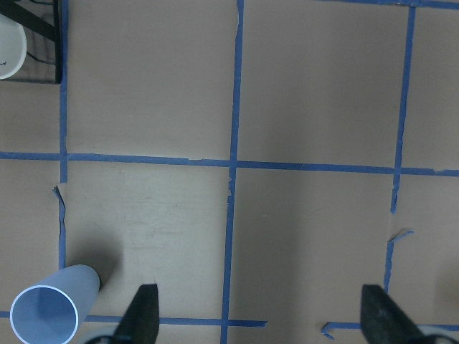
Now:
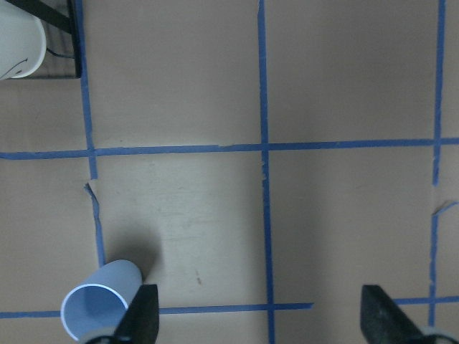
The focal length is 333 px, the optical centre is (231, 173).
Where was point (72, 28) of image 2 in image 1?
[56, 36]
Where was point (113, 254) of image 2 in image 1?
[74, 258]
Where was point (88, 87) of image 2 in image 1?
[66, 93]
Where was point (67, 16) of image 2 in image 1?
[52, 24]
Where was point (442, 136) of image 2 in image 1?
[402, 166]
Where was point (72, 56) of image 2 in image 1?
[54, 63]
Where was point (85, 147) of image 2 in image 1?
[58, 151]
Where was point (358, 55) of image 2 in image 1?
[325, 85]
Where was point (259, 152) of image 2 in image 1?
[227, 168]
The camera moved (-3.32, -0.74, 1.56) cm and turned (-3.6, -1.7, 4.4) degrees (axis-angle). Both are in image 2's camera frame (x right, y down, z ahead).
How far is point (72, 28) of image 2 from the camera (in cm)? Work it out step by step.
In image 1: (56, 36)
Lens distortion: small
Corrected for the turn = (56, 36) rotated by (3.6, 1.7, -4.4) degrees = (53, 27)
Parallax in x = 53 - 72 = -19 px
Pixels from centre = 53 - 231 = -178 px
Depth = (focal length * move right - pixels from centre * move ahead) / parallax = (333 * (-3.32) - (-178) * 1.56) / (-19) = (-1105.56 - (-277.68)) / (-19) = -827.88 / (-19) = 43.6 cm
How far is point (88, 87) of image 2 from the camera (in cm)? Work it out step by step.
In image 1: (66, 93)
Lens distortion: small
Corrected for the turn = (66, 93) rotated by (3.6, 1.7, -4.4) degrees = (69, 85)
Parallax in x = 69 - 88 = -19 px
Pixels from centre = 69 - 231 = -162 px
Depth = (focal length * move right - pixels from centre * move ahead) / parallax = (333 * (-3.32) - (-162) * 1.56) / (-19) = (-1105.56 - (-252.72)) / (-19) = -852.84 / (-19) = 44.9 cm
